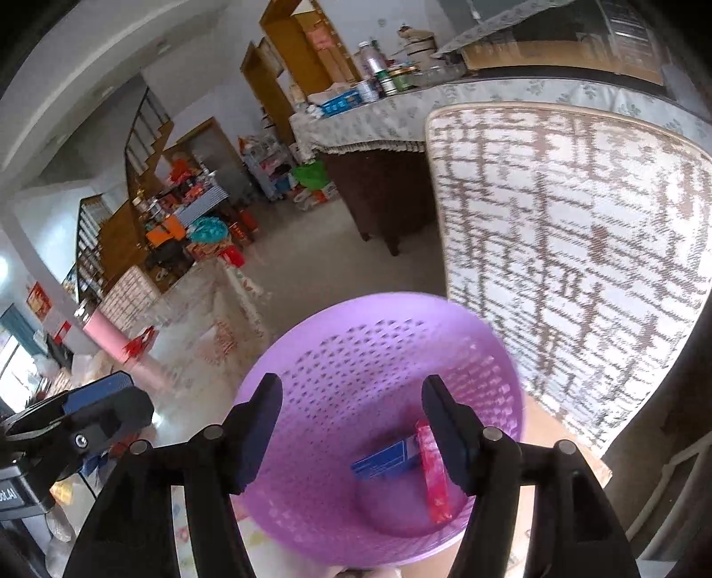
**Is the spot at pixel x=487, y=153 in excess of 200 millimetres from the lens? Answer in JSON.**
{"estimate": true}

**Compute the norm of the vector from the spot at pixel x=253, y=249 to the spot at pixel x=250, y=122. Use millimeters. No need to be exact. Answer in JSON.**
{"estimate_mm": 2773}

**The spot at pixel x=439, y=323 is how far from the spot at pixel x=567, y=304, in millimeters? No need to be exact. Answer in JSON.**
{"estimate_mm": 199}

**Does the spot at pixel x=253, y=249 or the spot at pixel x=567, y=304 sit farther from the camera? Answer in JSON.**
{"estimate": "spot at pixel x=253, y=249"}

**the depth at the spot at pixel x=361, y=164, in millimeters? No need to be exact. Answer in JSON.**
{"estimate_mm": 1235}

